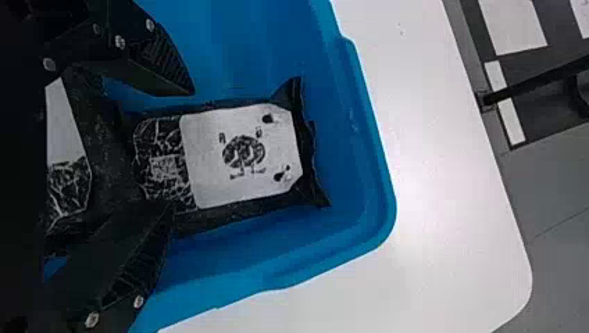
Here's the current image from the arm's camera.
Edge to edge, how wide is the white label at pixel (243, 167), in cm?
around 6.6 centimetres

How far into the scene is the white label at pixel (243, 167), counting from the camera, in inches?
around 7.0 inches

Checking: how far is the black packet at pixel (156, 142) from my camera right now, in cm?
around 16.9 centimetres

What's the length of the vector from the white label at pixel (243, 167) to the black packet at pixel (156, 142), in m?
around 0.051 metres

